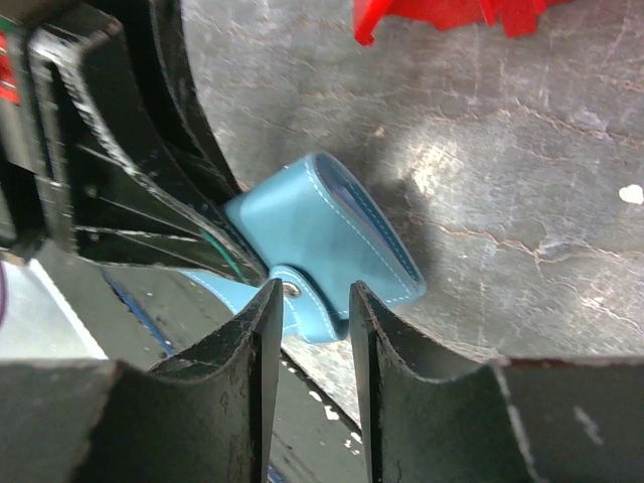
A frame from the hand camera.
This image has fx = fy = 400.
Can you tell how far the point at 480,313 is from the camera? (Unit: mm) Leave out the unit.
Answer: 163
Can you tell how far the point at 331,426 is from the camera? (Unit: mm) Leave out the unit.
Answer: 202
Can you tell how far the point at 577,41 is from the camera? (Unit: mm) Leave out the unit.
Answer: 141
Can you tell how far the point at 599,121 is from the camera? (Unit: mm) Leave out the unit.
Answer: 138
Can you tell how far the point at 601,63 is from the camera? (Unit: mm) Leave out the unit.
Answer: 137
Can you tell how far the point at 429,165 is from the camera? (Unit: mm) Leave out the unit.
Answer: 170
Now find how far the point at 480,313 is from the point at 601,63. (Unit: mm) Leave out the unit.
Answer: 101
